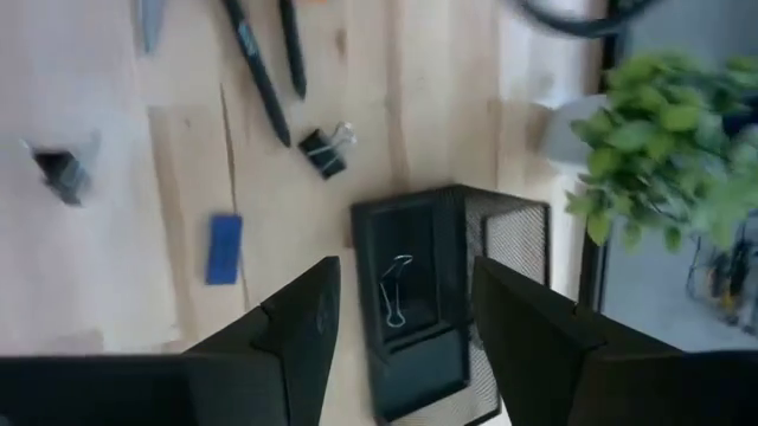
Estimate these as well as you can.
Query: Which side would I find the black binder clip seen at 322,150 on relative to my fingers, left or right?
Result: left
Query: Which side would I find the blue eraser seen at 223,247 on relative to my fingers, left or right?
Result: left
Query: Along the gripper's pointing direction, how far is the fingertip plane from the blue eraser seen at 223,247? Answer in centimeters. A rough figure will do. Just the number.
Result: 14
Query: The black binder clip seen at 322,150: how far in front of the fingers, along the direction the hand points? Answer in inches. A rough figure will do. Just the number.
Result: 7
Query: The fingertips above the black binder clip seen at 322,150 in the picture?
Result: no
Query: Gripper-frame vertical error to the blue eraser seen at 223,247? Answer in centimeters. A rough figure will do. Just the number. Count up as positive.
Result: -6
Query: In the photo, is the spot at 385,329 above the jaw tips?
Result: no
